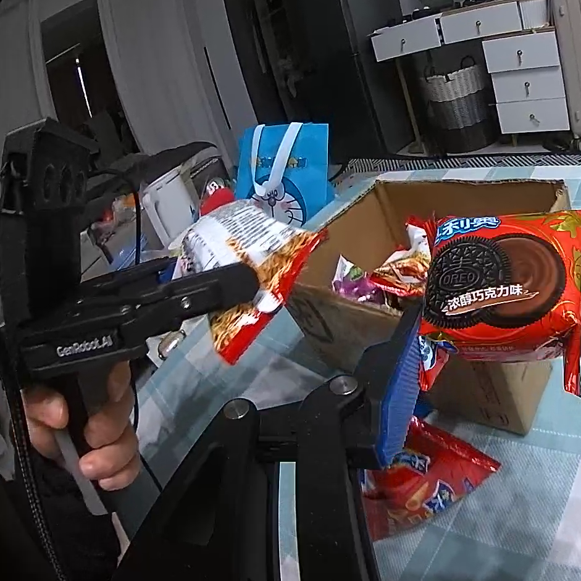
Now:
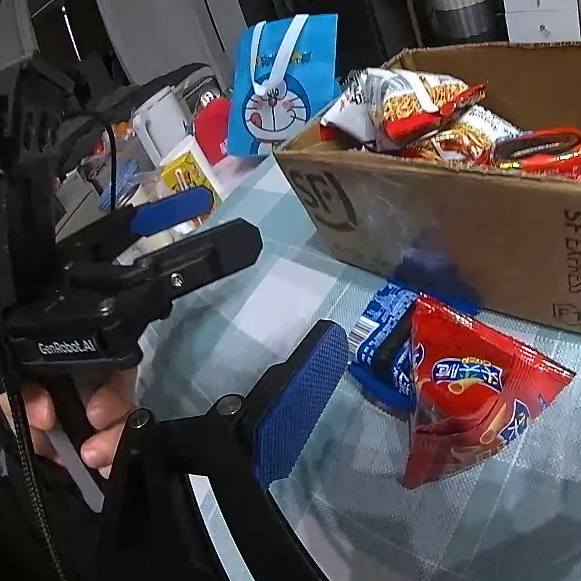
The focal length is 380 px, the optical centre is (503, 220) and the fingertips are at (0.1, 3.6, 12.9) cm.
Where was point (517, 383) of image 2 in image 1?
[442, 469]
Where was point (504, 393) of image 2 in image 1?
[427, 475]
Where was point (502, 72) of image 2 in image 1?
[454, 205]
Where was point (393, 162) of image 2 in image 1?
[354, 302]
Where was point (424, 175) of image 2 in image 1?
[375, 314]
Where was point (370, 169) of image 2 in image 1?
[337, 305]
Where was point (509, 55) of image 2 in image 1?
[459, 191]
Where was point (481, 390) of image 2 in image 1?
[408, 472]
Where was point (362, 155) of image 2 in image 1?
[331, 294]
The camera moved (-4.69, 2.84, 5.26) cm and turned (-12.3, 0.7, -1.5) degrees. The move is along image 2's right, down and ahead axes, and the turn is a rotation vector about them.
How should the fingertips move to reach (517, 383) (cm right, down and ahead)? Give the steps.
In image 1: (442, 469)
Lens distortion: too large to triangulate
Depth by eye: about 15.6 cm
Right of the camera: about 0.6 cm
Down from the camera: about 7.1 cm
From the fingertips = (right, down, depth) - fingertips = (0.6, 7.1, 15.6) - (0.1, 3.6, 12.9) = (0.5, 3.5, 2.7) cm
Would closing now pinch that exact spot? no
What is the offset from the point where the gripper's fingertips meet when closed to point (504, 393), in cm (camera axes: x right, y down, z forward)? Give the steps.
In image 1: (427, 475)
Lens distortion: too large to triangulate
Depth by eye: about 14.2 cm
Right of the camera: about 0.0 cm
Down from the camera: about 7.0 cm
From the fingertips = (right, down, depth) - fingertips = (0.0, 7.0, 14.2) - (0.1, 3.6, 12.9) = (-0.1, 3.4, 1.3) cm
Would closing now pinch that exact spot? no
